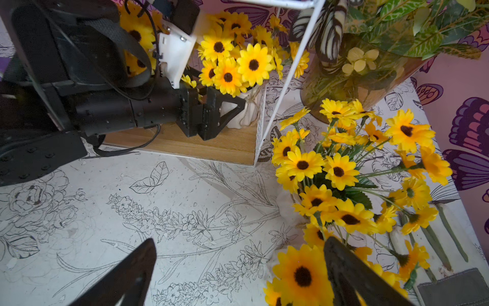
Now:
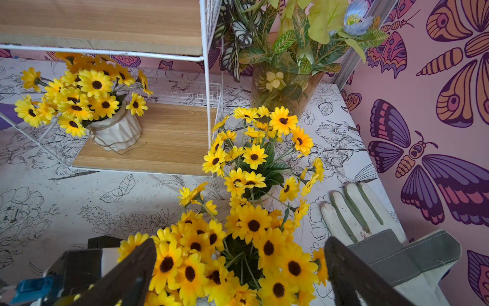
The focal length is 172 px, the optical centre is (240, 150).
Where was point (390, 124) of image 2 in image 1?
[487, 133]
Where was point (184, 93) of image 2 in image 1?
hidden
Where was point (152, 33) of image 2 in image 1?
out of view
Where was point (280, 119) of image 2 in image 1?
[402, 128]
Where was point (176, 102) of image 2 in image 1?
hidden
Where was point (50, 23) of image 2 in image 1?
out of view
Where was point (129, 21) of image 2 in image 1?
out of view
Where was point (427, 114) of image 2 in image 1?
out of view
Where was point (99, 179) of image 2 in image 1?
[129, 164]
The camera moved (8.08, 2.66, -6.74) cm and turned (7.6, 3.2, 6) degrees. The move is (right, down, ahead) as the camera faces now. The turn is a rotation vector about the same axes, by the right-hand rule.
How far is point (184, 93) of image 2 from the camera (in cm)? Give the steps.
In image 1: hidden, so can't triangulate
Depth by eye ≈ 51.6 cm
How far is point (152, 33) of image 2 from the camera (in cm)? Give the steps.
In image 1: out of view, so can't triangulate
Depth by eye ≈ 17.6 cm
